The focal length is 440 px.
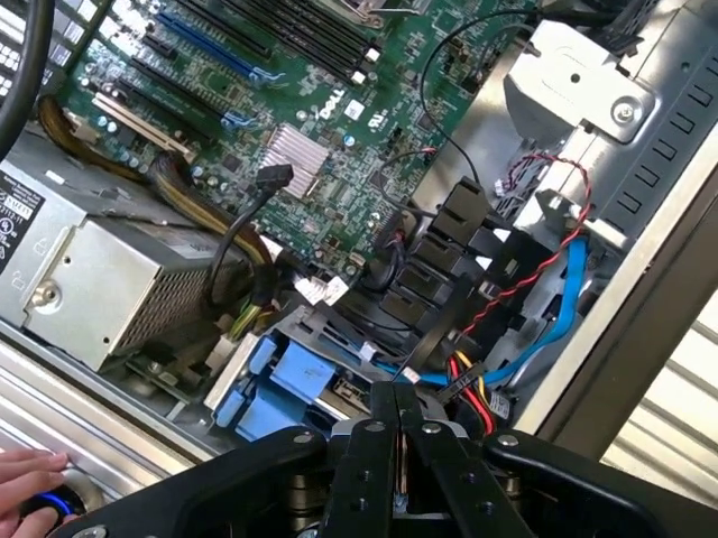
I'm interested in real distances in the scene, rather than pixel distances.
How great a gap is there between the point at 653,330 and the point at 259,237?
0.228m

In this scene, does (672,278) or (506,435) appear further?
(672,278)

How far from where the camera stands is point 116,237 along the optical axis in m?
0.212

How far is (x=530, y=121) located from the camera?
0.296 metres

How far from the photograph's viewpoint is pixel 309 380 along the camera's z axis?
0.223 metres

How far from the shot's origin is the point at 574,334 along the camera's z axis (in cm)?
20.6

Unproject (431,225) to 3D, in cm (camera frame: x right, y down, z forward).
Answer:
(4.7, -3.1, 28.6)

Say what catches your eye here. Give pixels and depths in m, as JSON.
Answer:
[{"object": "disk", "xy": [293, 387], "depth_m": 0.223}]

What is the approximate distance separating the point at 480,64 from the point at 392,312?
0.696 ft

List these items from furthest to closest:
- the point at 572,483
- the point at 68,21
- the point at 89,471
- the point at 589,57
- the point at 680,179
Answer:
the point at 89,471, the point at 68,21, the point at 589,57, the point at 680,179, the point at 572,483

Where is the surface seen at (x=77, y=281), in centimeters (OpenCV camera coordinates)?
(-13.7, 0.4, 21.3)

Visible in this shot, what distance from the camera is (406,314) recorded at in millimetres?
284

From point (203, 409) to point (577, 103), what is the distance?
285 mm

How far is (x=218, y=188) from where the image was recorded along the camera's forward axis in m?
0.358

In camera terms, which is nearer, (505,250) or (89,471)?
(505,250)

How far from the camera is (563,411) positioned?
20.7 centimetres

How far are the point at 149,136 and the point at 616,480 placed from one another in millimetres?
364

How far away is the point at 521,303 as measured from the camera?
27.3cm
